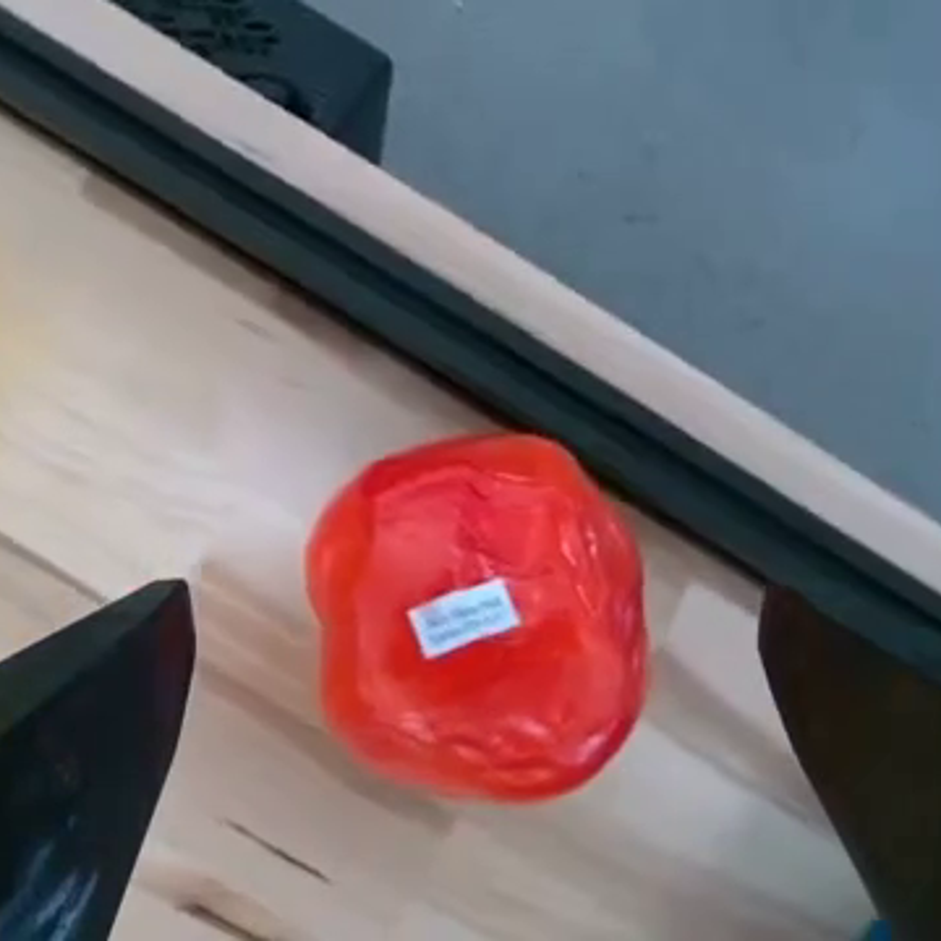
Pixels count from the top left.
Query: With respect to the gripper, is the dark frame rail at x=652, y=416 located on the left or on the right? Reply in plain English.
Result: For alignment with the dark frame rail at x=652, y=416, the direction of travel is right.
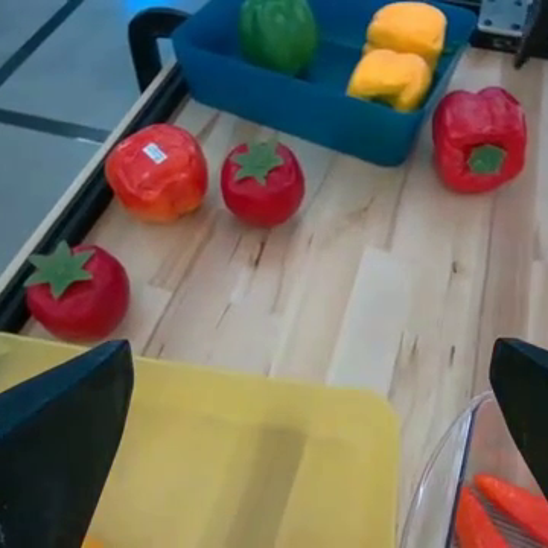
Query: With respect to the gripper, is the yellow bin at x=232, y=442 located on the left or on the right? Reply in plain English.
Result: For alignment with the yellow bin at x=232, y=442, the direction of travel is left.
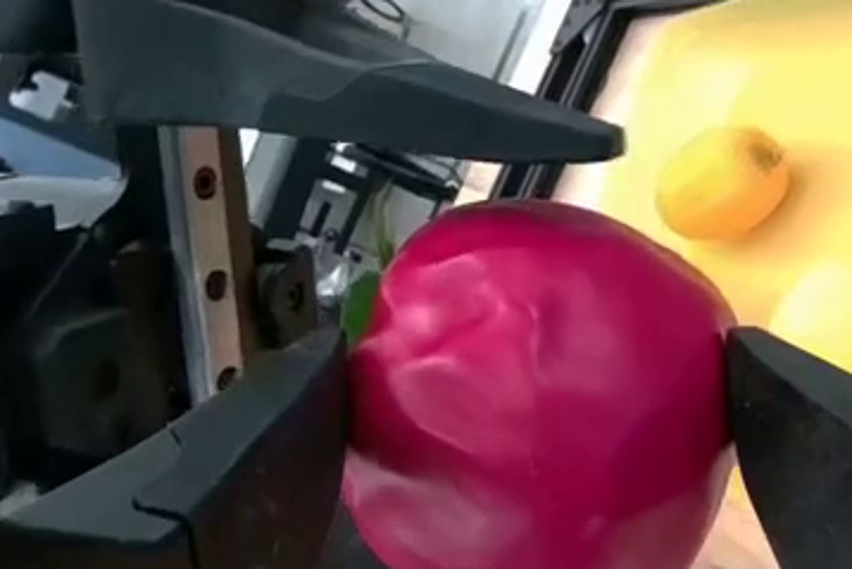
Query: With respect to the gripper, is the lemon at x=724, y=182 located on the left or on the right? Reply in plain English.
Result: For alignment with the lemon at x=724, y=182, the direction of travel is right.
